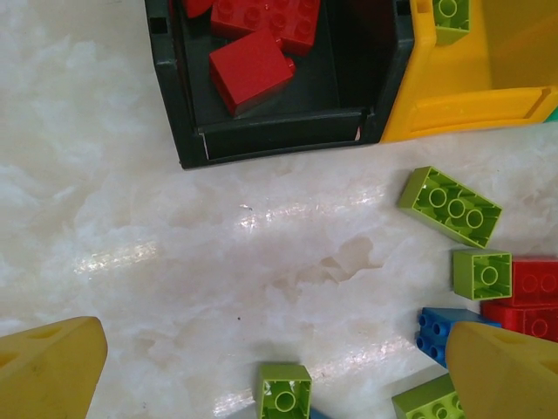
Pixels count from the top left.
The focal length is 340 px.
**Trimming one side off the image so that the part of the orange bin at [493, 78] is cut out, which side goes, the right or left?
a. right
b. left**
a.

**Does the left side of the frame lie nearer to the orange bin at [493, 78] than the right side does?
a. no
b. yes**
a.

